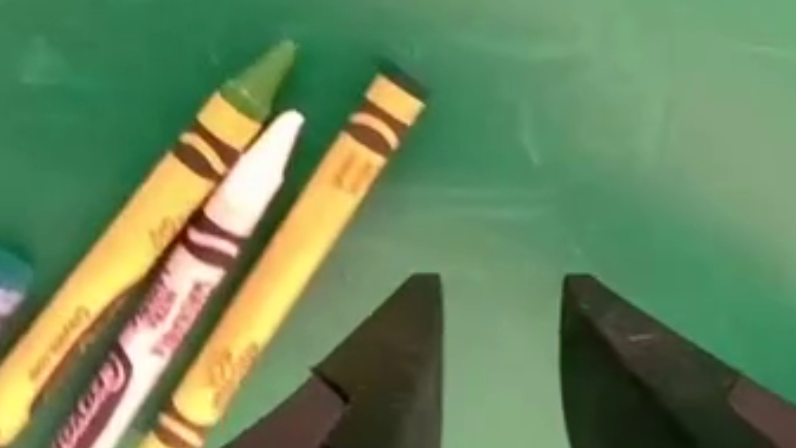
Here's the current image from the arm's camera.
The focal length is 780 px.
Which way, left or right in the image, would the yellow-orange crayon near (x=119, y=261) be shoved if the yellow crayon near (x=382, y=119) were pushed straight into it?
left
Using only one horizontal arrow key, which one, left or right, walks a crosshair from the yellow crayon near (x=382, y=119) onto the yellow-orange crayon near (x=119, y=261)?
left
Cutting away the image from the bottom up, is the yellow crayon near (x=382, y=119) gone before the yellow-orange crayon near (x=119, y=261)?
no
